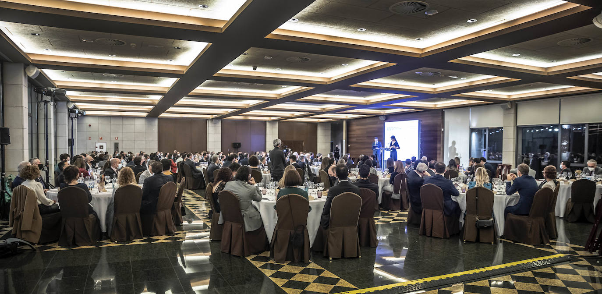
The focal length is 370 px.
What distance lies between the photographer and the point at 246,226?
527 centimetres

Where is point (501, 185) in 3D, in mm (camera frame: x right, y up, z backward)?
(3667, -713, -6754)

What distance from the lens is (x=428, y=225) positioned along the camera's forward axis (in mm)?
6520

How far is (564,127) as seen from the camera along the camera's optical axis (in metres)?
12.8

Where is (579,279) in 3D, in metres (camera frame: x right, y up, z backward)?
(3.43, -1.63, -4.54)

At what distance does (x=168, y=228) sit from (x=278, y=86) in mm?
6891

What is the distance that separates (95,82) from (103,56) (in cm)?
400

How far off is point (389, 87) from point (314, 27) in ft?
19.0

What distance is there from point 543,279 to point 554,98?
10.9 meters

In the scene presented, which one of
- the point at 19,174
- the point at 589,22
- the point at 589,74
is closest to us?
the point at 589,22

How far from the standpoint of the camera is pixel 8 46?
655 cm

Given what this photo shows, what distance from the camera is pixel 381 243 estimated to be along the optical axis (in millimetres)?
6055

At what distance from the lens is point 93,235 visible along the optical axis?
5.81 meters

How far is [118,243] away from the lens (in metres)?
5.91

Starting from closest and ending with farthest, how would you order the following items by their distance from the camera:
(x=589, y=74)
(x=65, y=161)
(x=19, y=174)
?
(x=19, y=174)
(x=65, y=161)
(x=589, y=74)

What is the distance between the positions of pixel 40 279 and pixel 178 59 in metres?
5.50

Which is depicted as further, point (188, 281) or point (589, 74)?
point (589, 74)

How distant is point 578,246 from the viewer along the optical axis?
19.7 feet

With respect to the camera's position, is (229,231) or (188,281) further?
(229,231)

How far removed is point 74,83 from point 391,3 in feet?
34.1

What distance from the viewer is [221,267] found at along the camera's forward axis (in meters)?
4.79

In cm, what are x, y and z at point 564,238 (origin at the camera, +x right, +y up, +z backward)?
(464, -161, -650)

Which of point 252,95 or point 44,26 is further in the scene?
point 252,95
